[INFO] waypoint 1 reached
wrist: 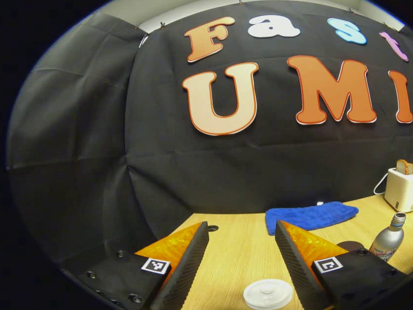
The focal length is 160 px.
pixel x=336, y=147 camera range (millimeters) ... 432
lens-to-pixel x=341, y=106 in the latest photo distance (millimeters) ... 380
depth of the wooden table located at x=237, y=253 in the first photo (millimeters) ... 371
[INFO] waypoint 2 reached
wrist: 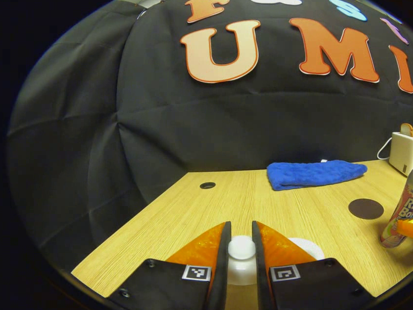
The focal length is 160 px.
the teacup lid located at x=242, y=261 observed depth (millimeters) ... 85
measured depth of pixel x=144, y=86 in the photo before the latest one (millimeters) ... 671
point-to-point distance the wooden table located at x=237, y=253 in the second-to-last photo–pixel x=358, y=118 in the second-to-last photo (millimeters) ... 679
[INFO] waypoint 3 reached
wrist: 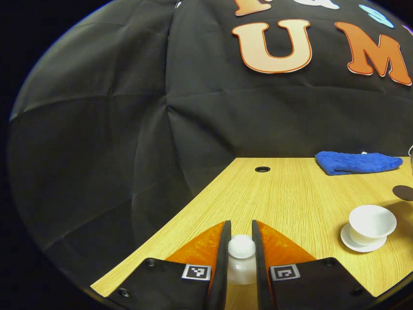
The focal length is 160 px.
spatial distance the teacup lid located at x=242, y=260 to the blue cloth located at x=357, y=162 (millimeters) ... 564
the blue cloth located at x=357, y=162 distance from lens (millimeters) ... 353
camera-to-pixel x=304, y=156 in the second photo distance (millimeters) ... 520
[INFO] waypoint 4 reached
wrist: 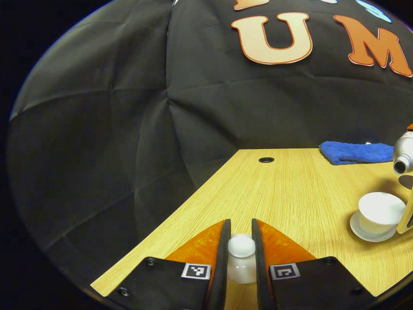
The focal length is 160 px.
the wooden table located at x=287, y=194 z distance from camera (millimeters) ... 310
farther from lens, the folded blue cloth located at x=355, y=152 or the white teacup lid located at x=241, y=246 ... folded blue cloth
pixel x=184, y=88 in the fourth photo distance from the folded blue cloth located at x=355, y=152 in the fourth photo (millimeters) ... 716
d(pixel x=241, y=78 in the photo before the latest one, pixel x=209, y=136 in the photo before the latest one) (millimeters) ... 305
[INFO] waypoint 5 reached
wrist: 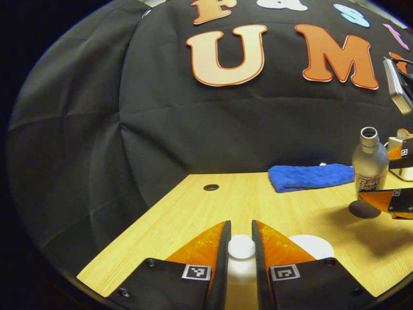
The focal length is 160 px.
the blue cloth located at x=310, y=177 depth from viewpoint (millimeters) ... 424
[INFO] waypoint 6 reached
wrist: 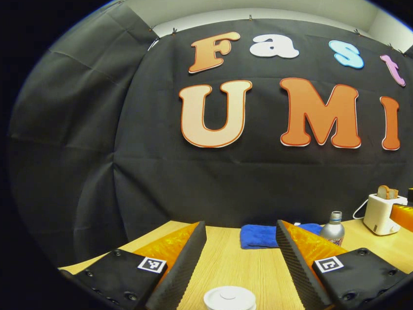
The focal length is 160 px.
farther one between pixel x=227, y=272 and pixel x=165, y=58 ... pixel x=165, y=58
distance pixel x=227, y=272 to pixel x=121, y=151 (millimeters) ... 697
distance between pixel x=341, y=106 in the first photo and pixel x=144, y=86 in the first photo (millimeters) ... 856
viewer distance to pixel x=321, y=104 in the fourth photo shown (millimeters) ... 441
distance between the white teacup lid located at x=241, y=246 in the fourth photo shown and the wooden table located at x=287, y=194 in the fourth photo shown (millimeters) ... 267
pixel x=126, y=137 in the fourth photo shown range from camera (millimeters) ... 472
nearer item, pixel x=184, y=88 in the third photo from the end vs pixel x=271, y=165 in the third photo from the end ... pixel x=271, y=165 in the third photo from the end
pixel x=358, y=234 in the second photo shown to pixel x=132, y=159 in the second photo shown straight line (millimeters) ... 812
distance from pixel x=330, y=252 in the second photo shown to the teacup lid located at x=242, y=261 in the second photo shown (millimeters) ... 200
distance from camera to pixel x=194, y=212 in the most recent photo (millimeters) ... 655
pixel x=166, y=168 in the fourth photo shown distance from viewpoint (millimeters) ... 637
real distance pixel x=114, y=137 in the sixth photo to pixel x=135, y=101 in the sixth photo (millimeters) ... 224
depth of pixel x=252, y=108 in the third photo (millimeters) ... 578
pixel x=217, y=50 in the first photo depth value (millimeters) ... 556
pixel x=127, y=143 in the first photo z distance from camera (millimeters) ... 689
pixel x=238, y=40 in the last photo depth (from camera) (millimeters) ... 610
